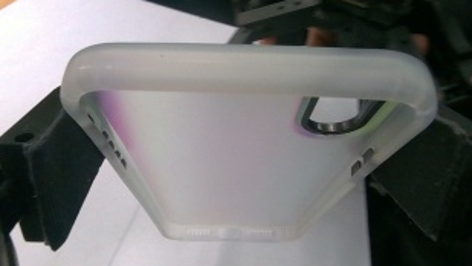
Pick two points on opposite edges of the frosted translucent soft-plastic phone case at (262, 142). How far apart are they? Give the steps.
True size ≈ 7.4 cm
Endpoints: (93, 140), (401, 145)
Size in the image = √((401 - 93)² + (145 - 140)²) = 308 px
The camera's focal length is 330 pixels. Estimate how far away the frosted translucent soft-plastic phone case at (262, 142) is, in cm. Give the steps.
Distance = focal length · true size / size in the image = 330 · 7.4 / 308 = 7.9 cm
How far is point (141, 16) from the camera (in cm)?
49.6
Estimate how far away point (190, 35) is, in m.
0.482
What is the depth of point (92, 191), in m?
0.281
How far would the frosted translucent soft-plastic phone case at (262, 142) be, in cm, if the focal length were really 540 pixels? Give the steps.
Distance = focal length · true size / size in the image = 540 · 7.4 / 308 = 13.0 cm
